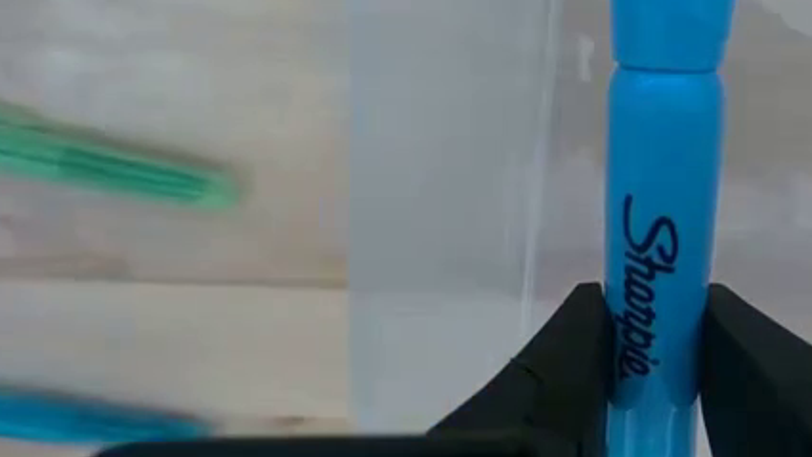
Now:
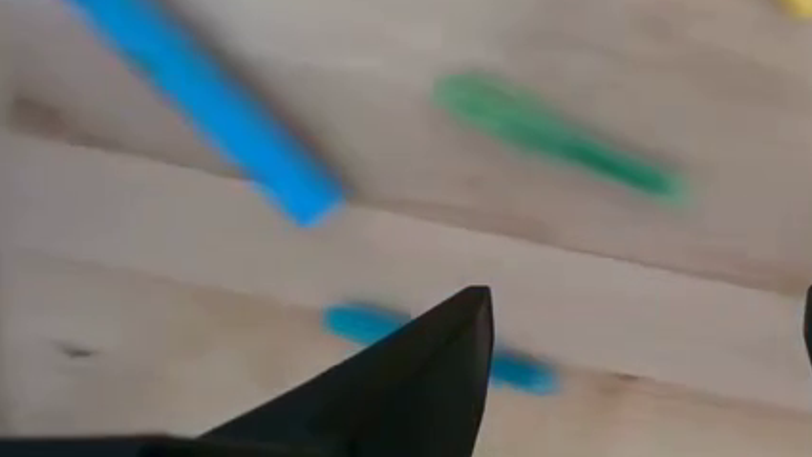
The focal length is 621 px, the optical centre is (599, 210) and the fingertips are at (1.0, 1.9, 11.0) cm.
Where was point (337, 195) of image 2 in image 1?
out of view
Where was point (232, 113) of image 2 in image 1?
out of view
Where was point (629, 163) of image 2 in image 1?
[153, 172]
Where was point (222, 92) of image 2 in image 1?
out of view
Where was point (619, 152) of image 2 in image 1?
[133, 160]
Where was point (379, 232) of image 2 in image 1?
out of view
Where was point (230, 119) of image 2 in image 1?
out of view
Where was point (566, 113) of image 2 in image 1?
[52, 126]
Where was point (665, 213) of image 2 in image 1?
[223, 223]
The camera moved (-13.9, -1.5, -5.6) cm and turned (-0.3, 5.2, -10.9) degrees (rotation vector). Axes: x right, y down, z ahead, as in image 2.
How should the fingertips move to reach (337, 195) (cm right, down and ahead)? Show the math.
Same point in image 1: out of view, so can't triangulate
Depth by eye ≈ 20.7 cm
Right of the camera = (x − centre x) × depth / focal length = (337 − 599) × 20.7 / 621 = -8.7 cm
Down from the camera = (y − centre y) × depth / focal length = (195 − 210) × 20.7 / 621 = -0.5 cm
From the fingertips = (right, down, depth) − fingertips = (-8.7, -0.5, 20.7) − (1.0, 1.9, 11.0) = (-9.7, -2.4, 9.7) cm
Between the fingers? no
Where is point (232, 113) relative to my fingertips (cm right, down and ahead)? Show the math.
Same point in image 1: out of view, so can't triangulate
Depth by eye ≈ 19.3 cm
Right of the camera = (x − centre x) × depth / focal length = (232 − 599) × 19.3 / 621 = -11.4 cm
Down from the camera = (y − centre y) × depth / focal length = (113 − 210) × 19.3 / 621 = -3.0 cm
From the fingertips = (right, down, depth) − fingertips = (-11.4, -3.0, 19.3) − (1.0, 1.9, 11.0) = (-12.4, -4.9, 8.3) cm
Between the fingers? no
